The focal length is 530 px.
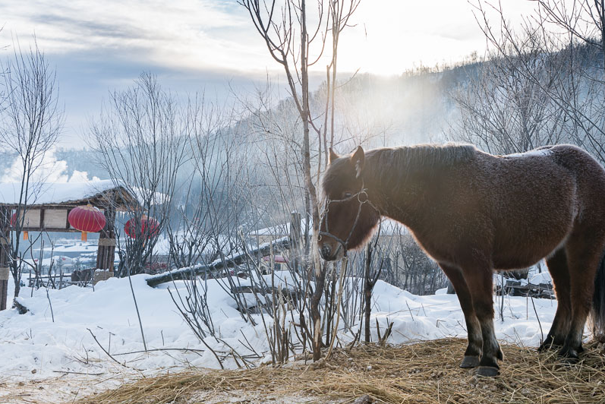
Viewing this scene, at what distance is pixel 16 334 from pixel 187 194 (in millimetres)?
3077

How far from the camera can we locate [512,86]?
24.5 feet

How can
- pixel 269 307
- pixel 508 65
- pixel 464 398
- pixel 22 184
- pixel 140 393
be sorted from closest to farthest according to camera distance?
pixel 464 398 → pixel 140 393 → pixel 269 307 → pixel 508 65 → pixel 22 184

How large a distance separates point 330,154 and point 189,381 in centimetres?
173

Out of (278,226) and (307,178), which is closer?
(307,178)

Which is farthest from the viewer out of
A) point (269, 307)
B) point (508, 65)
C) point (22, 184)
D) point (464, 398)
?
point (22, 184)

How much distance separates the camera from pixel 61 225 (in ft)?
45.9

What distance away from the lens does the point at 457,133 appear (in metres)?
13.9

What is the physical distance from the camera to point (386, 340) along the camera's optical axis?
4253mm

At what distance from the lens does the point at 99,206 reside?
46.0 feet

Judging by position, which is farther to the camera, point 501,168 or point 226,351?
point 226,351

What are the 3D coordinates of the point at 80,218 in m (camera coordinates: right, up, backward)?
(-5.09, -0.37, -12.08)

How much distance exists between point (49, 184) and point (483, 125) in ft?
39.9

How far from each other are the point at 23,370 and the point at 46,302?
165 inches

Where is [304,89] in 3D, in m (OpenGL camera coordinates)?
(0.01, 0.78, -3.61)

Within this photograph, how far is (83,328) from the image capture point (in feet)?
20.9

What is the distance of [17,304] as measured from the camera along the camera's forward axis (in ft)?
28.7

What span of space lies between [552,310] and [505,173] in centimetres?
485

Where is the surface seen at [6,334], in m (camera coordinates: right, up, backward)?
(-3.98, -1.78, -7.11)

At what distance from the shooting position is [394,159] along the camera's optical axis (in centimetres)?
331

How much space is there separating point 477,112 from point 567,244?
567 cm

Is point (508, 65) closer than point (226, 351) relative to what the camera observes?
No

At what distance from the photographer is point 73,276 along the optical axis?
17.7 meters
